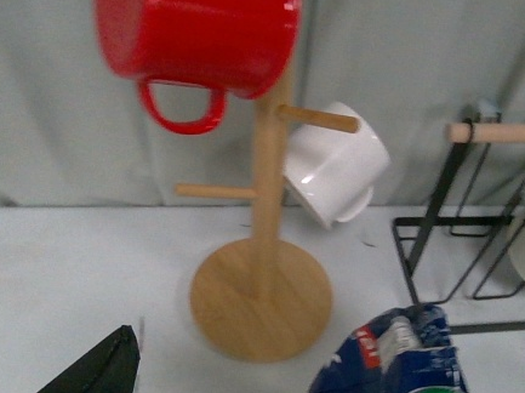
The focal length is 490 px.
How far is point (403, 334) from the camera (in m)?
0.193
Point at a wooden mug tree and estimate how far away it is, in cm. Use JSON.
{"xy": [260, 292], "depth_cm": 41.1}
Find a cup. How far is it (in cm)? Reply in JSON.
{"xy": [198, 11], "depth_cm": 18.8}
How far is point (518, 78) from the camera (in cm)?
37.9
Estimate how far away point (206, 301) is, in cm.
42.0
